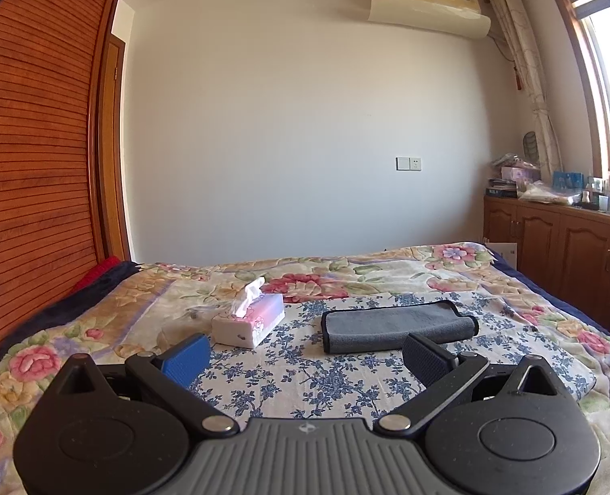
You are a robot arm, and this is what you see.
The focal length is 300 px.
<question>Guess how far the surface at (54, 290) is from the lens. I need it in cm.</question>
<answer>60.1 cm</answer>
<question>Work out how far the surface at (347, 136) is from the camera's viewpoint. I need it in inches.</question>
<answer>66.4 in</answer>
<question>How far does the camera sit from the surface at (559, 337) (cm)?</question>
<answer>42.9 cm</answer>
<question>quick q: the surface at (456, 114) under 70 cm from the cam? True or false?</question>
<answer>False</answer>
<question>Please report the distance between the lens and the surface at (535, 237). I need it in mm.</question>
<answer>1232 mm</answer>
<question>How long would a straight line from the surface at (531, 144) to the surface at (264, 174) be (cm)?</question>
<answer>181.5 cm</answer>
